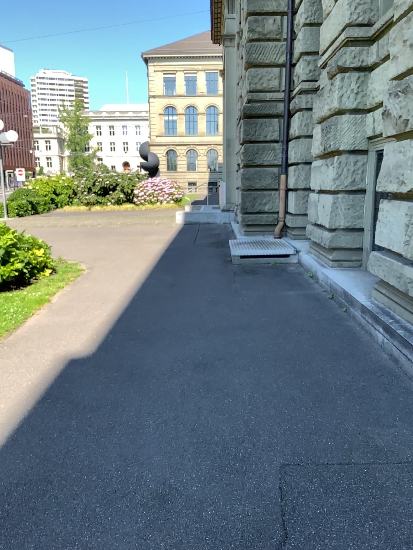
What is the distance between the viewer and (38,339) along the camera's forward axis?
4250mm

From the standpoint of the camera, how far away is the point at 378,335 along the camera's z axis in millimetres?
4078

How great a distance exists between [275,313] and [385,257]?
1.22m

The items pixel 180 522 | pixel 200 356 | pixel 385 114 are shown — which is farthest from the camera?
pixel 385 114

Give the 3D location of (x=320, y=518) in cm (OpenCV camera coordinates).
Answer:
(51, 111, 205)

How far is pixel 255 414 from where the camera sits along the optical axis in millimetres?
2895

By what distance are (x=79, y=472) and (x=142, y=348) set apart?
1.71 m

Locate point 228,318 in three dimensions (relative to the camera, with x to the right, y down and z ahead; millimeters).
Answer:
(231, 506, 4742)

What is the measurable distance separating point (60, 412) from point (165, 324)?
5.83ft

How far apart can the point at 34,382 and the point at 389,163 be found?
140 inches

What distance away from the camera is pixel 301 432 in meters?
2.69

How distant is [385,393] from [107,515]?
1.97 metres

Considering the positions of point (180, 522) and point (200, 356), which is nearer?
point (180, 522)

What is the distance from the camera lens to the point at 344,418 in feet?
9.25

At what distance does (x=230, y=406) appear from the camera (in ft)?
9.88

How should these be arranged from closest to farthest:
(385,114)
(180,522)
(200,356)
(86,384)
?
(180,522), (86,384), (200,356), (385,114)

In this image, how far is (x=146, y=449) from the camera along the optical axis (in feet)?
8.38

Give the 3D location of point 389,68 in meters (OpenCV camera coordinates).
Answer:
(1.67, -1.82, 4.17)

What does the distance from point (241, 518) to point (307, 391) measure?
128 centimetres

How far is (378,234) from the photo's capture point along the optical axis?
453 centimetres

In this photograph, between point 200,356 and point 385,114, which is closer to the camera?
point 200,356

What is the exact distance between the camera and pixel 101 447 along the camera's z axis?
258 cm
